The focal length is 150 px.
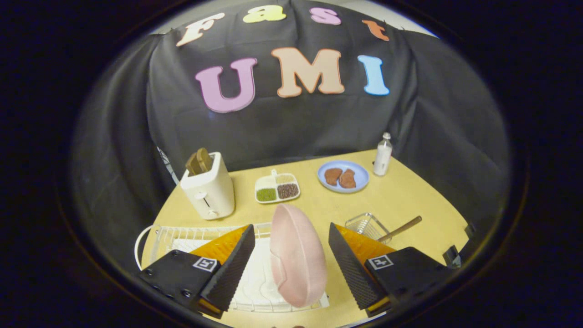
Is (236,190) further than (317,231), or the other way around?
(236,190)

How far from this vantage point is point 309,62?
0.591m

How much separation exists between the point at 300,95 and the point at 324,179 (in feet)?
1.659

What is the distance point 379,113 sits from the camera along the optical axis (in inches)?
30.88

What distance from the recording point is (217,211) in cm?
38.5

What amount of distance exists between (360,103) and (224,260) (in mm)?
975

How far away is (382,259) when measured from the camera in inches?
2.40

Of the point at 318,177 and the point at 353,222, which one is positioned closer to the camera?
the point at 353,222

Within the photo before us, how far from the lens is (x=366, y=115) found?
79.9 cm

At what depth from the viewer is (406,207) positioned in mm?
399

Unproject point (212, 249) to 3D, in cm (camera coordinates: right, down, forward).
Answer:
(-6.1, 6.7, 8.2)

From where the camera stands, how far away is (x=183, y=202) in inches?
18.19

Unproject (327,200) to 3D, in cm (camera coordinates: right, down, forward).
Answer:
(10.8, 11.7, 48.6)

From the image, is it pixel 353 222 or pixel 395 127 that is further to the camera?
pixel 395 127

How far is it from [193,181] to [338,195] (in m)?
0.455

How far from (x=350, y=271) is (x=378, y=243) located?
0.035m

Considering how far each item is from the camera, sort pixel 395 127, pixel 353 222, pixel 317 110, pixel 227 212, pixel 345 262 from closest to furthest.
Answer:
pixel 345 262
pixel 353 222
pixel 227 212
pixel 317 110
pixel 395 127

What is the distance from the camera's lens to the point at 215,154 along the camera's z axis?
1.555 feet

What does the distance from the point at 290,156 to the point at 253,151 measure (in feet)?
0.734

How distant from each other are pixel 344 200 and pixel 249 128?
0.592 metres

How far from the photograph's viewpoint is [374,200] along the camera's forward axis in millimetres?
463

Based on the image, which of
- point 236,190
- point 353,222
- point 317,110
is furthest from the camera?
point 317,110

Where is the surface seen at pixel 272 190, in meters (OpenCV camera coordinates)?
(-0.081, 0.083, 0.525)
